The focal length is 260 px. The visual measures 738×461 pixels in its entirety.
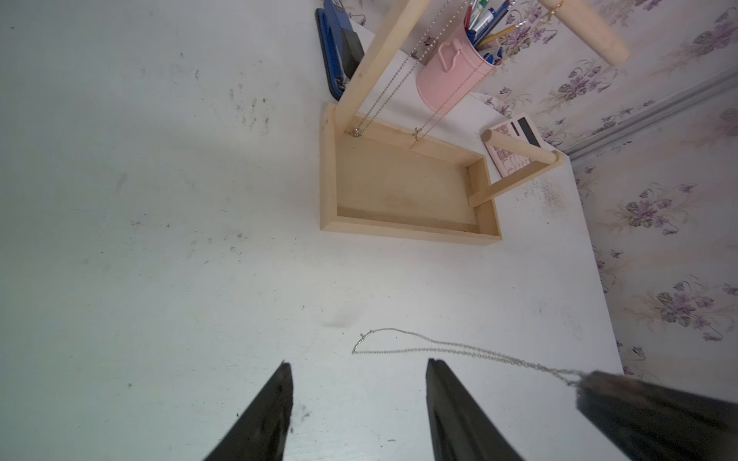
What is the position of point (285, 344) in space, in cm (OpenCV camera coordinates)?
(-8.0, 11.1, 26.3)

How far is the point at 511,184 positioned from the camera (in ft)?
1.30

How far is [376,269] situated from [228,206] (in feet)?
0.61

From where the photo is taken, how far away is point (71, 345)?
19.3cm

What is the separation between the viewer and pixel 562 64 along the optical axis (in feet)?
1.81

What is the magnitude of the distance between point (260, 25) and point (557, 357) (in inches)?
27.48

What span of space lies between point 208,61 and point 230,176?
14.0cm

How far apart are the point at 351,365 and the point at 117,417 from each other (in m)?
0.20

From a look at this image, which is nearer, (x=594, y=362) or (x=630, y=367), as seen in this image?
(x=594, y=362)

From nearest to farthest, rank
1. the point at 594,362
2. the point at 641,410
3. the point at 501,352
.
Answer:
the point at 641,410 → the point at 501,352 → the point at 594,362

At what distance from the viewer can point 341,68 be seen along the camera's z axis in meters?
0.38

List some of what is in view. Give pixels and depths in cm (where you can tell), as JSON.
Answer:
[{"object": "jewelry display stand", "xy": [408, 232], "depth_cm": 35.2}, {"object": "necklace", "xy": [479, 352]}]

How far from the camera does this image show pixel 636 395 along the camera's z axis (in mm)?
89

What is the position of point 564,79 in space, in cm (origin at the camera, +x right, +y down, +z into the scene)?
(45.1, -31.2, 58.1)

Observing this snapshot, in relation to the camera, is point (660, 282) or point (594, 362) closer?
point (594, 362)

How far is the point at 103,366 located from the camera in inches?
7.80

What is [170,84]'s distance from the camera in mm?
278

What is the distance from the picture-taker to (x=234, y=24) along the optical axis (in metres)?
0.34
